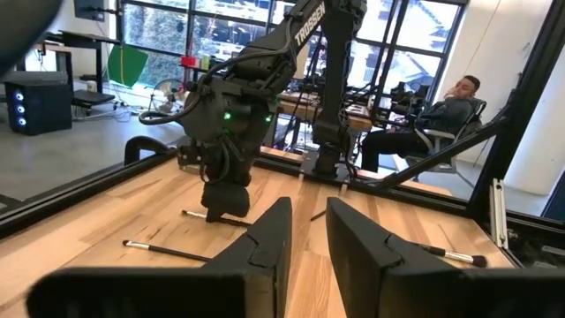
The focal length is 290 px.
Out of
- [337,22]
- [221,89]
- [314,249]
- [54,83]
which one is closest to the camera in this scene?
[221,89]

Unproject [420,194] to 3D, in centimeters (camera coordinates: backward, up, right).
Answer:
(-71.1, -8.2, 34.0)

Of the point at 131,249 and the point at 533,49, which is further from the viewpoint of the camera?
the point at 533,49

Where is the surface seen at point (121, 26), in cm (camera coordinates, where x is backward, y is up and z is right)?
(-403.8, 192.1, -232.3)

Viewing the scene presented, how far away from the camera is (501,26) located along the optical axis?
3.355m

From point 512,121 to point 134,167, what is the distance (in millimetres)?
785

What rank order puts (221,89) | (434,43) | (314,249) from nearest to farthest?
(221,89), (314,249), (434,43)

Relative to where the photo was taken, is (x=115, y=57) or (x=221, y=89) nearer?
(x=221, y=89)

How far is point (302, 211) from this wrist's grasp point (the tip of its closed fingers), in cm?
45.4

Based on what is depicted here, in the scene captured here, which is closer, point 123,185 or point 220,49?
point 123,185

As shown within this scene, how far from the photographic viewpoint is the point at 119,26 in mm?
3982

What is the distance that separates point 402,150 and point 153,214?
204.3 cm

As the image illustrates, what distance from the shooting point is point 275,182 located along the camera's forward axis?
0.669 m

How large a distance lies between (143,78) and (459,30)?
14.621 feet

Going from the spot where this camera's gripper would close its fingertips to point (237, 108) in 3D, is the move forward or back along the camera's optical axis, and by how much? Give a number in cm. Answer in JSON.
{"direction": "forward", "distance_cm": 26.7}

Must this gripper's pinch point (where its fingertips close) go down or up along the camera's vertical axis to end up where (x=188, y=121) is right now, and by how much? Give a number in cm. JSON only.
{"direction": "up", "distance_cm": 6.7}

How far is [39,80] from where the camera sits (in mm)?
2780

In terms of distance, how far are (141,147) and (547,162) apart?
13.631 feet

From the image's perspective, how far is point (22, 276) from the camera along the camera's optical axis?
0.305m

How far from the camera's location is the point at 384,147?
87.31 inches

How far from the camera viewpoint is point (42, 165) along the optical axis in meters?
2.299

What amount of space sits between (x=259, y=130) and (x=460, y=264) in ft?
1.309

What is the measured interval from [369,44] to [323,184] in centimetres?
340.1

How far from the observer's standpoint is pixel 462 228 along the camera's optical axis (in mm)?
607

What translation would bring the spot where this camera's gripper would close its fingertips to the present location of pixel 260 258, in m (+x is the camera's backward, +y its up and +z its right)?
(0.048, -0.002, -0.015)

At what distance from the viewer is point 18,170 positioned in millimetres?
2153

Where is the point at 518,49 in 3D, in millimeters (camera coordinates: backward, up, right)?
(-3352, 1324, 2775)
